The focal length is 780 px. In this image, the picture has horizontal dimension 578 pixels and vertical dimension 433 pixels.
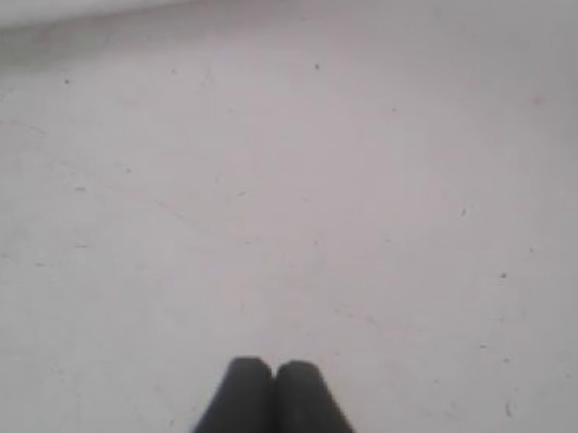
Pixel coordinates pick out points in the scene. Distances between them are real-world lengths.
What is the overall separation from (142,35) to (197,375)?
132 mm

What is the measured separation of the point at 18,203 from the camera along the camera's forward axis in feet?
0.956

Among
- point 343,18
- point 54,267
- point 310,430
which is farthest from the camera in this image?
point 343,18

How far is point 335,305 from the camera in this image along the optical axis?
0.968 feet

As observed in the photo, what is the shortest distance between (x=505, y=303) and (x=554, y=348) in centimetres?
2.4

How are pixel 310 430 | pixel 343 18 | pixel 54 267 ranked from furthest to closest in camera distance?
pixel 343 18 → pixel 54 267 → pixel 310 430

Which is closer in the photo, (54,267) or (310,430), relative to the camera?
(310,430)

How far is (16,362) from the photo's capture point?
28.4cm

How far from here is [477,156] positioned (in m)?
0.306

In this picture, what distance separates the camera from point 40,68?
0.981 ft

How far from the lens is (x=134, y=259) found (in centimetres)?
29.2

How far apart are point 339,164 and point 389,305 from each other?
57 mm

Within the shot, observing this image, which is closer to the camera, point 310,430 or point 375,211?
point 310,430

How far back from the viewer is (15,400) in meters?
0.282

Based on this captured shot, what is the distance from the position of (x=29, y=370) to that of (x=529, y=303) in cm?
18.8

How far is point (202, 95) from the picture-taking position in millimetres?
302

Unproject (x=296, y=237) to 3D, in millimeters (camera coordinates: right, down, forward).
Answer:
(3, 8, 297)

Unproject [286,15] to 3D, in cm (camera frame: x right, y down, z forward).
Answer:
(-0.1, -7.9, 30.9)

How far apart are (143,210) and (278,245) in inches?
2.08

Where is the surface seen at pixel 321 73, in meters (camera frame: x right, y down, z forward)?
(0.013, -0.056, 0.306)

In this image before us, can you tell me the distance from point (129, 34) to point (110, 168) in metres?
0.054

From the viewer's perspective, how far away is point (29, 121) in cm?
29.6
